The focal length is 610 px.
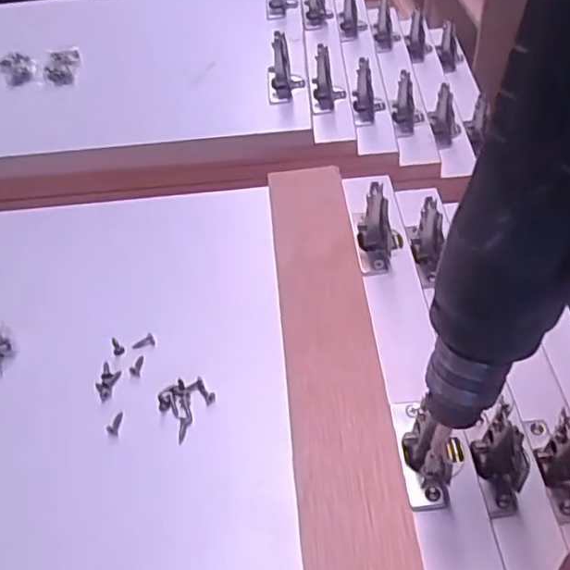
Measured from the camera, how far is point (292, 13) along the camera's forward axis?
730 mm

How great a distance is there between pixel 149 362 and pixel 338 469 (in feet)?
0.481

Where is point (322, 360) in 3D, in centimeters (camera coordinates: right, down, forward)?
(2.4, 4.7, 38.1)

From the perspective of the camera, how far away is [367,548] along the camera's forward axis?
30.7cm

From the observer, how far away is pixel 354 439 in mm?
348

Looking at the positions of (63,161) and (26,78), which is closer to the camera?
(63,161)

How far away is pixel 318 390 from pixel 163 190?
0.339 m

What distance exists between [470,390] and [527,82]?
121mm

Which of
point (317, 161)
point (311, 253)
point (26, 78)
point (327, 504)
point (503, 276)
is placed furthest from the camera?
point (26, 78)

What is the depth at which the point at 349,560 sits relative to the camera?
30.2 cm

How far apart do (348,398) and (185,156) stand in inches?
12.85

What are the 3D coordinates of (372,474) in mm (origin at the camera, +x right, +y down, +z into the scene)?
(48, 104, 334)

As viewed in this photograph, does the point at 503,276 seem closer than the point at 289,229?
Yes

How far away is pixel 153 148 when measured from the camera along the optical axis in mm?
581

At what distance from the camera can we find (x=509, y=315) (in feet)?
0.709

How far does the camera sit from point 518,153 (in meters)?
0.199

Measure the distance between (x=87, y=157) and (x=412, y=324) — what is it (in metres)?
0.354

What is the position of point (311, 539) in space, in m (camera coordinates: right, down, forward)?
(0.014, 0.131, 0.312)

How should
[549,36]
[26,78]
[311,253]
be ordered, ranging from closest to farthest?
1. [549,36]
2. [311,253]
3. [26,78]

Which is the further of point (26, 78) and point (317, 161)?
point (26, 78)

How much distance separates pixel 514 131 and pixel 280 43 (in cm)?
42.6

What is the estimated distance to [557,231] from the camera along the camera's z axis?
0.198 metres

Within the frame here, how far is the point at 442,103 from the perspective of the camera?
2.102ft
